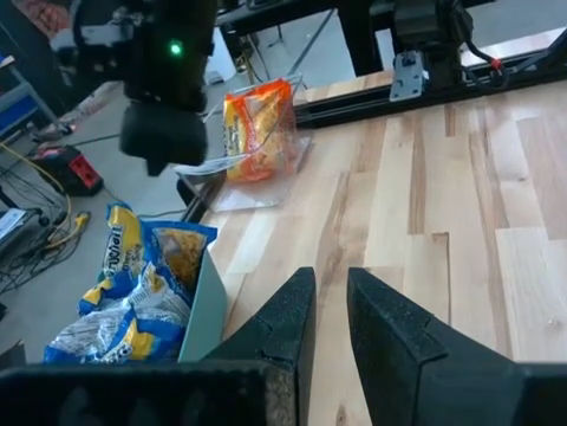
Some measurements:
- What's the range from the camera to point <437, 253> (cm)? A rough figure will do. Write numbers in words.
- thirty-nine centimetres
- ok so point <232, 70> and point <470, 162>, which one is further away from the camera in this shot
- point <232, 70>
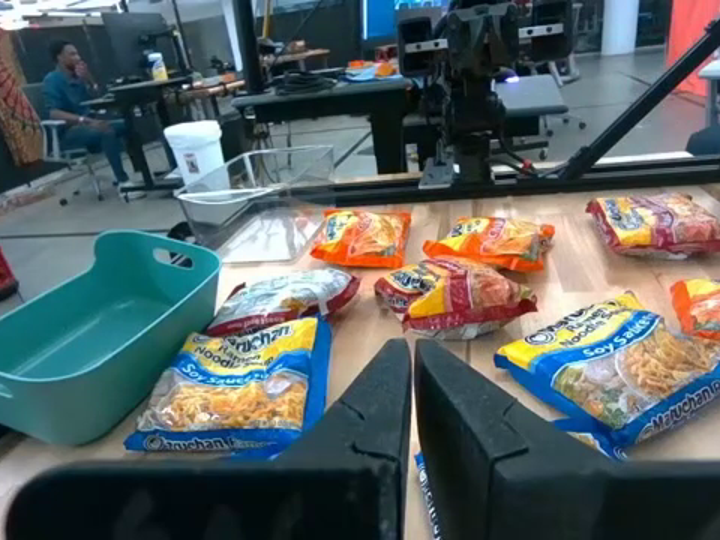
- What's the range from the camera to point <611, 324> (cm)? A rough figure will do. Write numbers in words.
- thirty-four centimetres
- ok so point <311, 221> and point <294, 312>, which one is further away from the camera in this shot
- point <311, 221>
